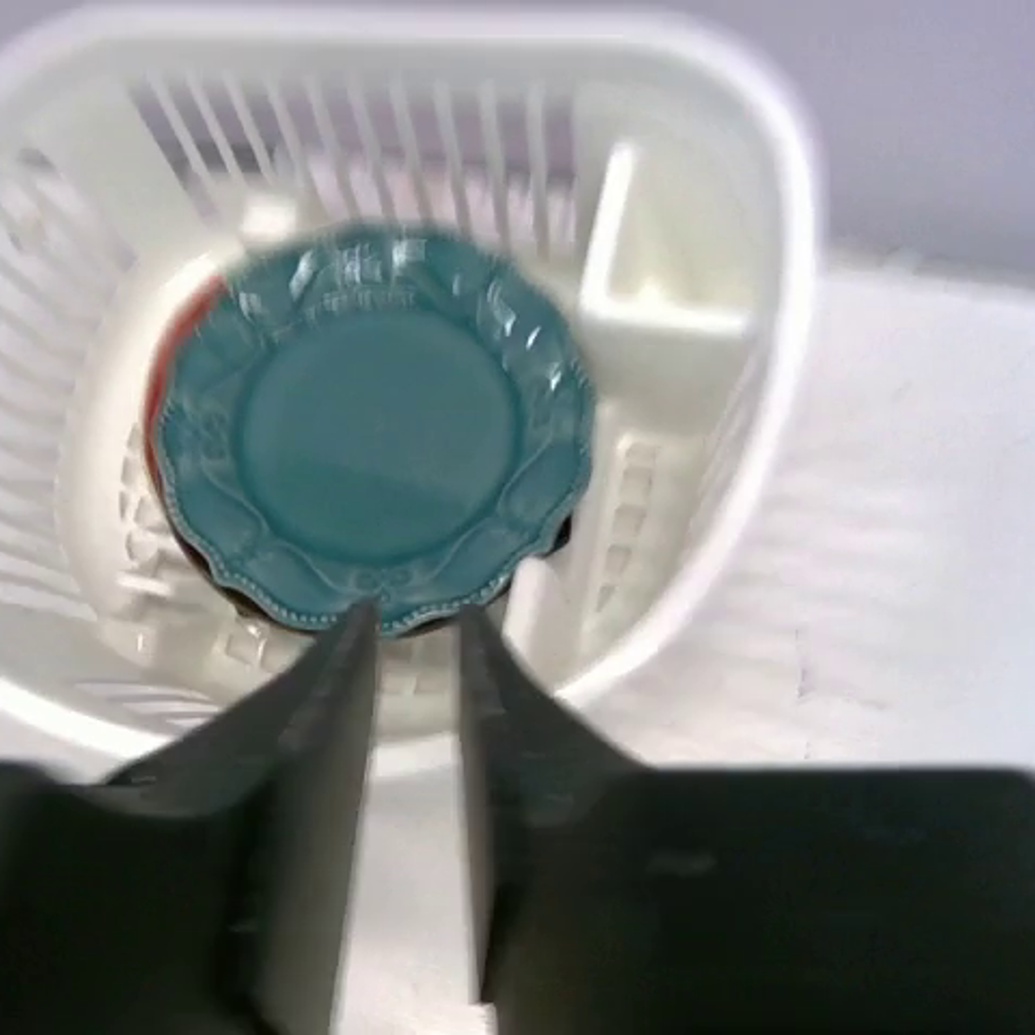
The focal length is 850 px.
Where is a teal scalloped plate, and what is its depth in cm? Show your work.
Location: (371, 421)
Edge pixels: (164, 506), (577, 353)
Span in the image = √((577 - 164)² + (506 - 353)²) = 440 px
Physical span ≈ 20.0 cm
Depth = focal length × physical span / span in the image = 850 × 20.0 / 440 = 38.6 cm
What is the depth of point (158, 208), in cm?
49.6
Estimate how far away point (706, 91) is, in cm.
33.9
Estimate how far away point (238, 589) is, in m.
0.368
